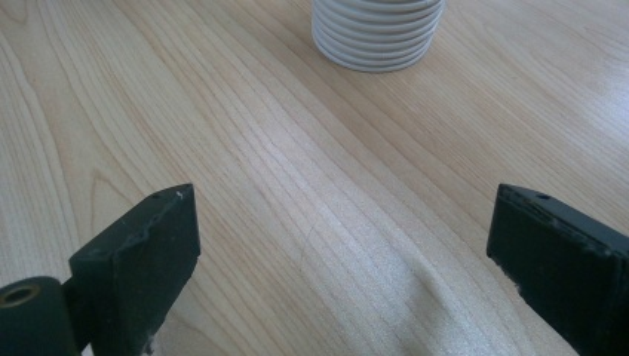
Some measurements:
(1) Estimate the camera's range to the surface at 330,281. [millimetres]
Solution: Roughly 125mm from the viewpoint.
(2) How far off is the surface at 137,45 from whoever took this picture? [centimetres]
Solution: The depth is 19.3cm.
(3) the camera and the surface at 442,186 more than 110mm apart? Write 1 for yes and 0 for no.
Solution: 1
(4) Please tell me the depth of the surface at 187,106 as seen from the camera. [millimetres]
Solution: It's roughly 169mm from the lens.
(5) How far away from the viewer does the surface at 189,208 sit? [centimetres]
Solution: Looks like 8.5cm.
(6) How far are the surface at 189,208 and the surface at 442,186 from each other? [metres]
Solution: That's roughly 0.109m.
